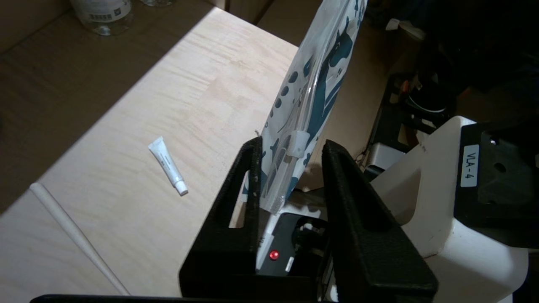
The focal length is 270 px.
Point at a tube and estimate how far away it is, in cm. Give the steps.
Location: (168, 166)
Endpoints: (154, 140), (181, 196)
Size in the image = sqrt((181 - 154)^2 + (196 - 140)^2) = 62 px
Physical size ≈ 7.3 cm
Depth = focal length * physical size / size in the image = 270 * 7.3 / 62 = 31.8 cm
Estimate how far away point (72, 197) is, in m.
0.28
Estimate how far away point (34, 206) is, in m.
0.26
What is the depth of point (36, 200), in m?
0.27
